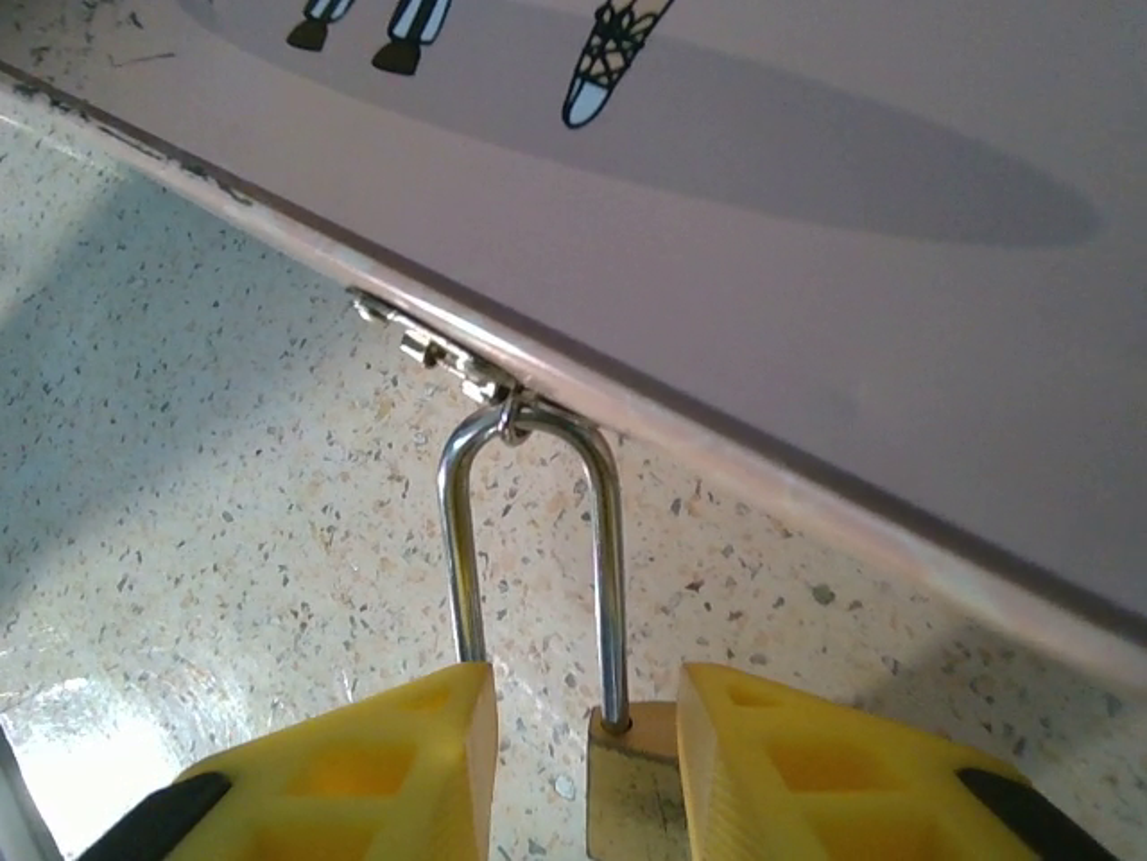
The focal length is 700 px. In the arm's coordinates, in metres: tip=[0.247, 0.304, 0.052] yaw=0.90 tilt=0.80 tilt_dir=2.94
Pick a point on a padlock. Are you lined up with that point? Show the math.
Padlock: pixel (619, 754)
Where the gripper would land if it went straight down: (631, 685)
Error right in the picture ≈ -0.003 m
Error up in the picture ≈ -0.010 m
Picture right, in the arm's axes = (cos(yaw), sin(yaw)) = (cos(0.90), sin(0.90)) = (0.622, 0.783)
Picture up, in the arm's axes = (-sin(yaw), cos(yaw)) = (-0.783, 0.622)
Move = error right × picture right + error up × picture up = -0.003 × (0.622, 0.783) + (-0.010) × (-0.783, 0.622) = (0.006, -0.009) m
Target = tip + move = (0.247, 0.304) + (0.006, -0.009) = (0.253, 0.295) m
Distance to move = √(0.006² + (-0.009)²) = 0.011 m
Lined up (within 0.02 m)? 0.011 < 0.02, so yes
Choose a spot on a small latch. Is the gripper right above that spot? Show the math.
Small latch: pixel (431, 341)
Where the gripper would land if it went straight down: (631, 685)
Error right in the picture ≈ 0.005 m (measured parallel to the ground, though from here the point appears left of the landing spot)
Error up in the picture ≈ 0.036 m
Picture right, in the arm's axes = (cos(yaw), sin(yaw)) = (cos(0.90), sin(0.90)) = (0.622, 0.783)
Picture up, in the arm's axes = (-sin(yaw), cos(yaw)) = (-0.783, 0.622)
Move = error right × picture right + error up × picture up = 0.005 × (0.622, 0.783) + 0.036 × (-0.783, 0.622) = (-0.025, 0.026) m
Target = tip + move = (0.247, 0.304) + (-0.025, 0.026) = (0.222, 0.330) m
Distance to move = √((-0.025)² + 0.026²) = 0.036 m
Lined up (within 0.02 m)? 0.036 ≥ 0.02, so no
